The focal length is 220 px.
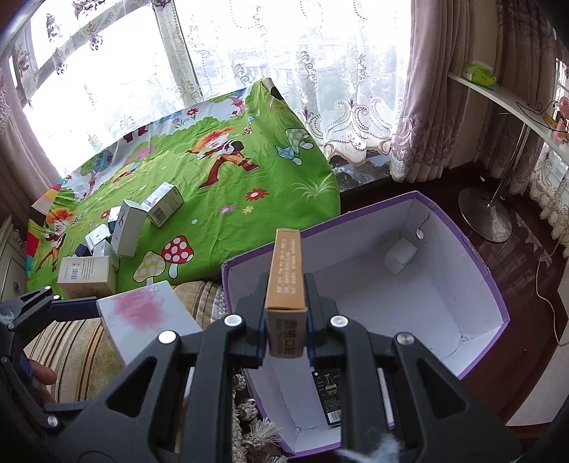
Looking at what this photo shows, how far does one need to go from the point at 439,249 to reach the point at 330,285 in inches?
7.29

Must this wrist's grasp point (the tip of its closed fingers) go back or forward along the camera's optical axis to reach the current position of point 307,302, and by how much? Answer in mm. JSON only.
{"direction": "back", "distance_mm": 36}

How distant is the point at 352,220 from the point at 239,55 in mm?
683

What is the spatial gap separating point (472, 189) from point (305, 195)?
1363 millimetres

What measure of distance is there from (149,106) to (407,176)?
122.2 cm

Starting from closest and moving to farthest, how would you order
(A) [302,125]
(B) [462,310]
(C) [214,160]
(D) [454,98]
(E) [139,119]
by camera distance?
(B) [462,310] → (A) [302,125] → (C) [214,160] → (E) [139,119] → (D) [454,98]

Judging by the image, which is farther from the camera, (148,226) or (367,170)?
(367,170)

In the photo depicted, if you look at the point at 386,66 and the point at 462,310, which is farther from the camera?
the point at 386,66

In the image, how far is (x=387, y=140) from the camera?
3.407 ft

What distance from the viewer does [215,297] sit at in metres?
0.239

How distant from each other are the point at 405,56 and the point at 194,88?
2.845 ft

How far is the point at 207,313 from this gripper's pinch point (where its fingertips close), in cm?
13.0

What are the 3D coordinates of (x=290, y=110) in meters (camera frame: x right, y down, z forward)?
(0.005, -0.214, 0.388)

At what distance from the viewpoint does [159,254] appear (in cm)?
29.4

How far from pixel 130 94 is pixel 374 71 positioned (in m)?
0.947

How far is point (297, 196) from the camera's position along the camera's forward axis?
320 millimetres

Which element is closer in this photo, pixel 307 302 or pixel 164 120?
pixel 307 302

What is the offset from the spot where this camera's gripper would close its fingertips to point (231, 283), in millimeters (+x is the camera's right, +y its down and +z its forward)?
(-69, 38, 123)

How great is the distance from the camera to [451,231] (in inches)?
9.78

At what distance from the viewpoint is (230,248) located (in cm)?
28.2

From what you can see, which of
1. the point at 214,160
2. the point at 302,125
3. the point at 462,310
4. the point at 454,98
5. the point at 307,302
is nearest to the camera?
the point at 307,302

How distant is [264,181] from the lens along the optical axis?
361mm

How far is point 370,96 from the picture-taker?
2.676 feet

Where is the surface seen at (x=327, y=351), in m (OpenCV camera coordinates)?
(0.014, 0.046, 0.067)

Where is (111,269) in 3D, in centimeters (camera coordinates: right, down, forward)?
(-27.4, 7.5, 25.3)

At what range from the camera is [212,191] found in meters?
0.372

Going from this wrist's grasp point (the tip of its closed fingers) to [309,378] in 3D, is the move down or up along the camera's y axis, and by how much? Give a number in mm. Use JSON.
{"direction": "down", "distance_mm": 174}
